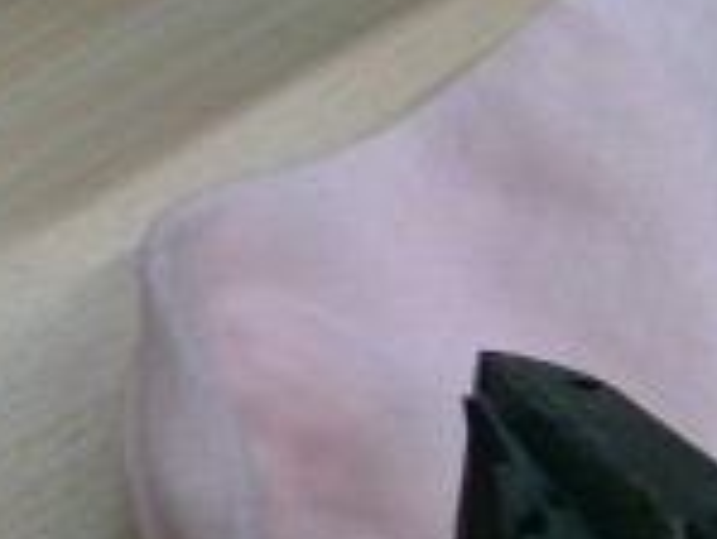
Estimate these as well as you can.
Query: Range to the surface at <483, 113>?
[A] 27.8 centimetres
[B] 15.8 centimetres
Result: B
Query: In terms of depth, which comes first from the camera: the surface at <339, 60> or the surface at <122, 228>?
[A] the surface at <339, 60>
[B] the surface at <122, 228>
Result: B
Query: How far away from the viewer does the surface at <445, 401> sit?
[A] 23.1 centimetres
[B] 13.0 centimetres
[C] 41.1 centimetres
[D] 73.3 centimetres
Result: B
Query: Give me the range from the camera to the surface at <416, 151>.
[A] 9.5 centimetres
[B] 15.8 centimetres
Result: B
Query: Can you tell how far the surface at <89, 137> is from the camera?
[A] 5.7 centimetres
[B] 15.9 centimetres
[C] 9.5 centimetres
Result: B
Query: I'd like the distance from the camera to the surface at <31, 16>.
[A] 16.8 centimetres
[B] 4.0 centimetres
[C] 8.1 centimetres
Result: A
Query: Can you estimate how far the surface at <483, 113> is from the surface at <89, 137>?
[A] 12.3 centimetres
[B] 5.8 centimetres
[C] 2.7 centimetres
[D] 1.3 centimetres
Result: B
